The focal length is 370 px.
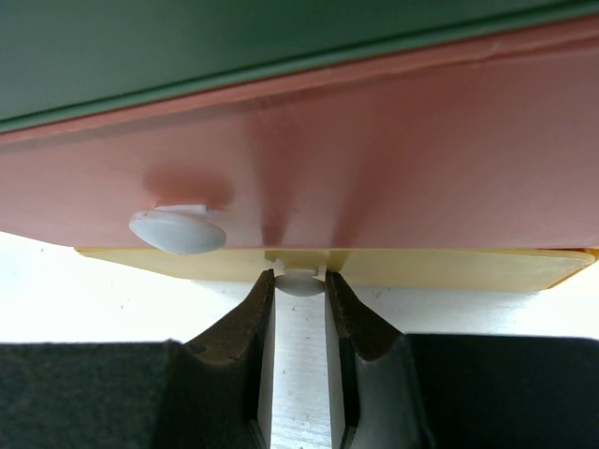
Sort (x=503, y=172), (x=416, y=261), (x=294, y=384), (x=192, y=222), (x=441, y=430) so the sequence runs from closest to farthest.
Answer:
1. (x=441, y=430)
2. (x=503, y=172)
3. (x=192, y=222)
4. (x=416, y=261)
5. (x=294, y=384)

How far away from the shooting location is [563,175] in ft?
0.209

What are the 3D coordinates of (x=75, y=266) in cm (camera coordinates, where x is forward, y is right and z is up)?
(26.1, -16.4, -2.8)

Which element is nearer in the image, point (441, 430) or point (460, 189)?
point (441, 430)

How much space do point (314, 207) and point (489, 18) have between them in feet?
0.170

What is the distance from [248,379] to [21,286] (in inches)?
11.19

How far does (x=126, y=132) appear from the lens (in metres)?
0.063

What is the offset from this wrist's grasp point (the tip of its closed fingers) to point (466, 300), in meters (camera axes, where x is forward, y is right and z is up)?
(0.012, 0.073, -0.009)

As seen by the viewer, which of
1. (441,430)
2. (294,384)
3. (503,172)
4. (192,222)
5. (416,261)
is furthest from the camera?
(294,384)

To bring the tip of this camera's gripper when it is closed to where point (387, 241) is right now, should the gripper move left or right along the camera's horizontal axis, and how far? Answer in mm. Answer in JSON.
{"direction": "right", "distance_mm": 25}

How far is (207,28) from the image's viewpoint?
4.4cm

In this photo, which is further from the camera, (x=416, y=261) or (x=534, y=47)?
(x=416, y=261)

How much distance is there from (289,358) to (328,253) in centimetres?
8.2

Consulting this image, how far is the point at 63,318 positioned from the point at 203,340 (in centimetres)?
22.2

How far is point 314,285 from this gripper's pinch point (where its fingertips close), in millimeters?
8

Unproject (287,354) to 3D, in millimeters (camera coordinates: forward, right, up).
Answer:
(183, -8, -63)

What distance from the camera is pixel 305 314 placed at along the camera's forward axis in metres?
0.187

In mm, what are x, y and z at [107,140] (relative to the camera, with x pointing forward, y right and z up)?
(66, -35, 16)

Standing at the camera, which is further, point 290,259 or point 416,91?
point 290,259

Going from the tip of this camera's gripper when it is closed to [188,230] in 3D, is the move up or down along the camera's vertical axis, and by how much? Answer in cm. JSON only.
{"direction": "up", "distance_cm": 2.2}

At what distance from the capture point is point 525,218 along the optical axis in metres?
0.081

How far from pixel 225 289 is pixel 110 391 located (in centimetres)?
18.1

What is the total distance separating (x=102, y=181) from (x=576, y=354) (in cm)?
8.8

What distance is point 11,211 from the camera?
10.8 centimetres

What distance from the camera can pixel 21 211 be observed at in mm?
107

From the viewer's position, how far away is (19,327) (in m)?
0.262

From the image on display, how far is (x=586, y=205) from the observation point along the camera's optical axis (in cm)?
7.2
